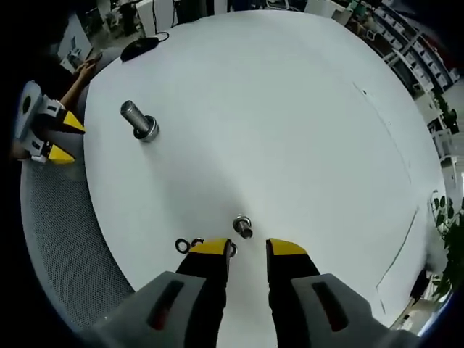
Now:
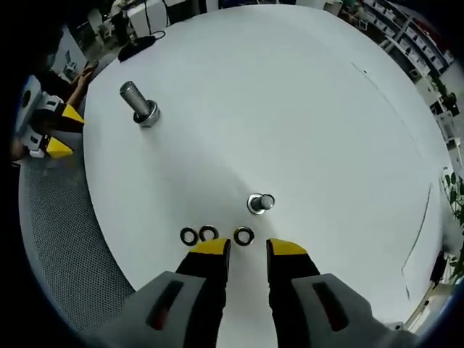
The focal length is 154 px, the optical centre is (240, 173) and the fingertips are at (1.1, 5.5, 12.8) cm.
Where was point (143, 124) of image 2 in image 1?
[143, 139]
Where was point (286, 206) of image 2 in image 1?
[278, 217]
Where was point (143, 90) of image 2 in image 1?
[143, 102]
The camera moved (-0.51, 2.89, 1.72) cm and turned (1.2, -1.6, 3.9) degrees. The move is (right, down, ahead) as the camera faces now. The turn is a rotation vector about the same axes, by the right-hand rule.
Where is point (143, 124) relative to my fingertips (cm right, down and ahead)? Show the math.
In image 1: (143, 139)
Lens distortion: too large to triangulate
Depth by eye ≈ 15.6 cm
Right of the camera ≈ -12.1 cm
Down from the camera ≈ -6.1 cm
Offset = (right, down, depth) - fingertips = (-12.1, -6.1, 15.6) - (1.1, 5.5, 12.8) = (-13.2, -11.6, 2.8) cm
Between the fingers? no
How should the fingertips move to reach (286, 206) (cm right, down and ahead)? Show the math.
In image 1: (278, 217)
Lens distortion: too large to triangulate
Depth by eye ≈ 14.6 cm
Right of the camera ≈ 4.5 cm
Down from the camera ≈ 3.3 cm
Offset = (right, down, depth) - fingertips = (4.5, 3.3, 14.6) - (1.1, 5.5, 12.8) = (3.4, -2.2, 1.8) cm
Between the fingers? no
